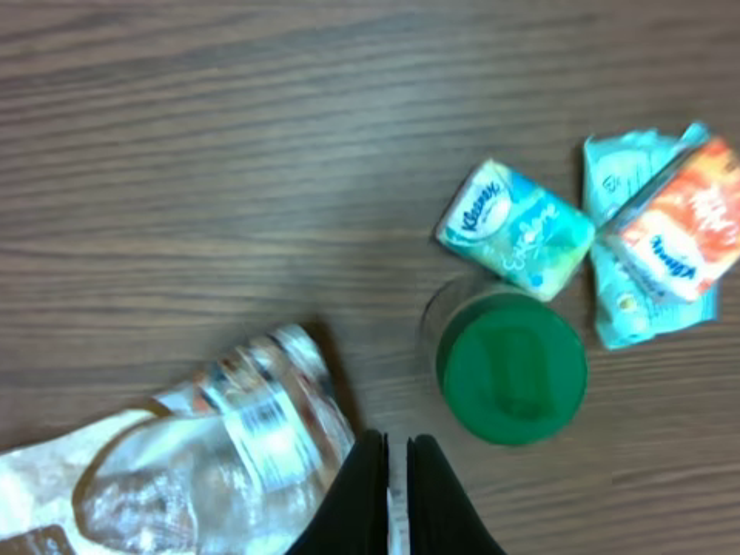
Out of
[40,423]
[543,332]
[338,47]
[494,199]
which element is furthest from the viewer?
[40,423]

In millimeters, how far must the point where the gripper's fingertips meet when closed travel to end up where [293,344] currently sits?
180

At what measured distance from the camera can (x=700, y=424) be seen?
31.0cm

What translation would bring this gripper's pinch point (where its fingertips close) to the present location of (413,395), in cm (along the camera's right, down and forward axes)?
(2.0, 3.7, 21.0)

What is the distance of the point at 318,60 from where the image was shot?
276 millimetres

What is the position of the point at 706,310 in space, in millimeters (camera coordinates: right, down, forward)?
(182, 18, 255)

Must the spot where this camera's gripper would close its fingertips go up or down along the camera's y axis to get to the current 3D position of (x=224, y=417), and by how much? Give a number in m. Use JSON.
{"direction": "down", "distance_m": 0.035}

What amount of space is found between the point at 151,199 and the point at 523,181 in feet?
0.663

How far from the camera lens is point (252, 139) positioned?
11.12 inches

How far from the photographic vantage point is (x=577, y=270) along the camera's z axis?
29.4 cm

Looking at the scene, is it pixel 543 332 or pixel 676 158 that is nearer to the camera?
pixel 543 332

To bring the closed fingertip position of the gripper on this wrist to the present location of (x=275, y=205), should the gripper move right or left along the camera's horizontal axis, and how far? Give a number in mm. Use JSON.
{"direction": "left", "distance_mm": 60}

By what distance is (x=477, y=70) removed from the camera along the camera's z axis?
0.277 m

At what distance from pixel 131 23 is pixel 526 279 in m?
0.250

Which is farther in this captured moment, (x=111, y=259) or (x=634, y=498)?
(x=634, y=498)

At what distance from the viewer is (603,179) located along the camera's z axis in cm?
26.3

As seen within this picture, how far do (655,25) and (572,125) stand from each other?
0.074 meters

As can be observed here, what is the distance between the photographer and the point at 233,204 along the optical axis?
0.288 metres

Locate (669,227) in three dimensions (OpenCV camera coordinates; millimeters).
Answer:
(152, -25, 240)

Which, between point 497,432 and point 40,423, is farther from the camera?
point 40,423

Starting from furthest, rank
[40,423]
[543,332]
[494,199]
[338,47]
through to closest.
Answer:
[40,423] > [338,47] > [494,199] > [543,332]

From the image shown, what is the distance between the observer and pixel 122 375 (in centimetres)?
30.2

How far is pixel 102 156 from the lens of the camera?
0.930ft

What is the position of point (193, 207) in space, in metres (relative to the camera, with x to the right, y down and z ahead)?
(-0.098, -0.039, 0.288)

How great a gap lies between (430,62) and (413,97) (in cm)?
2.2

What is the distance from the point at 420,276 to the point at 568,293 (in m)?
0.092

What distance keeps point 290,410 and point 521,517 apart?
17.7 centimetres
